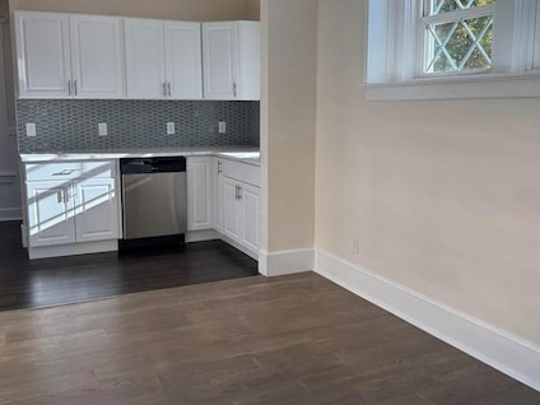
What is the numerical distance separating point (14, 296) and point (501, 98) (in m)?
3.34

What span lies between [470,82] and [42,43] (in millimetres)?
3645

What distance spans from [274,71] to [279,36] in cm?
26

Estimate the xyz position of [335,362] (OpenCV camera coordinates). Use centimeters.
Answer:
(34, 82, 282)

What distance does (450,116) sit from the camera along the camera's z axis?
2937 millimetres

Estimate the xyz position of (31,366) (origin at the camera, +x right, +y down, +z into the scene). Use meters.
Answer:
(-1.20, 0.82, 2.77)

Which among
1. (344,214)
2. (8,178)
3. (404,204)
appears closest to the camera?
(404,204)

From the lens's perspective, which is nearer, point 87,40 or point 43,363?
point 43,363

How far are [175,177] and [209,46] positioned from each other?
133 cm

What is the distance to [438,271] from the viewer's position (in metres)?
3.13

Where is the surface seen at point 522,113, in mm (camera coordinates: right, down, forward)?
(1178, -413, 2524)

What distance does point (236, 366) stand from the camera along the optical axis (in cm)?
279

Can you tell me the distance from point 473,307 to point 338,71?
1.86m

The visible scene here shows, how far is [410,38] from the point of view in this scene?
133 inches

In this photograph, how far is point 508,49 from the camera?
2.66 metres

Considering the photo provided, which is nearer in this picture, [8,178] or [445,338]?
[445,338]

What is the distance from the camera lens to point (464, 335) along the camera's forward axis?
2.97 meters

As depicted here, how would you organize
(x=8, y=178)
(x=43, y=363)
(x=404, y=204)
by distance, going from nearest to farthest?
(x=43, y=363) → (x=404, y=204) → (x=8, y=178)

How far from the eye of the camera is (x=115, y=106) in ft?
17.8

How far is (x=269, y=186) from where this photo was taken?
4.14m

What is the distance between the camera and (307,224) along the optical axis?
4.32 metres

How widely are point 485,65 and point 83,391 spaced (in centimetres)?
259

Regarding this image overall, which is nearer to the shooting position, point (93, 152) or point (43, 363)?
point (43, 363)
